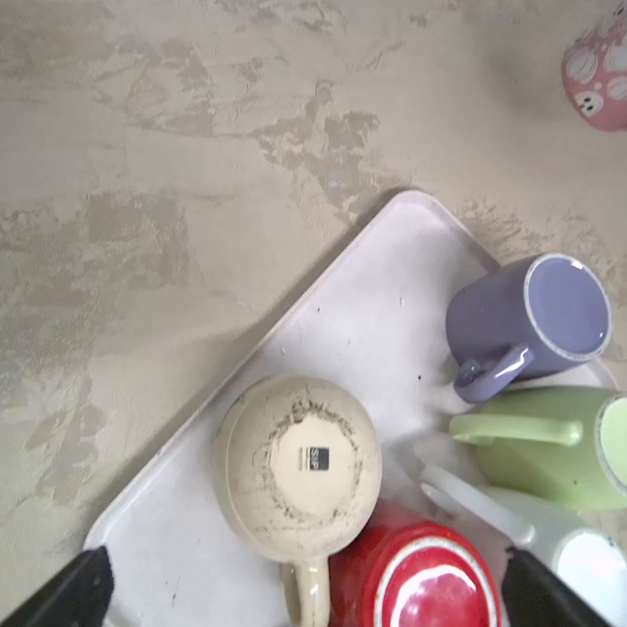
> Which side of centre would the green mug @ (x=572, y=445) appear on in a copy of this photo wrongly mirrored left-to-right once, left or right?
left
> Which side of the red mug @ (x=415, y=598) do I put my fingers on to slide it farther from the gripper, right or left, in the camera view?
left
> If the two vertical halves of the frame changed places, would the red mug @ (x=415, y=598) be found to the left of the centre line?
yes
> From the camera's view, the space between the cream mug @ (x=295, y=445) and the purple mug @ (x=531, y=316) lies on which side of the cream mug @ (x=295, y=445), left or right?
right
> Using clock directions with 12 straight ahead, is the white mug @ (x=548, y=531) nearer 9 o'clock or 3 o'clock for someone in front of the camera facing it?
9 o'clock
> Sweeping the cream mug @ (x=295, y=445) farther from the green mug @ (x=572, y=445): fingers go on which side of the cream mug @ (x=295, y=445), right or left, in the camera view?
right
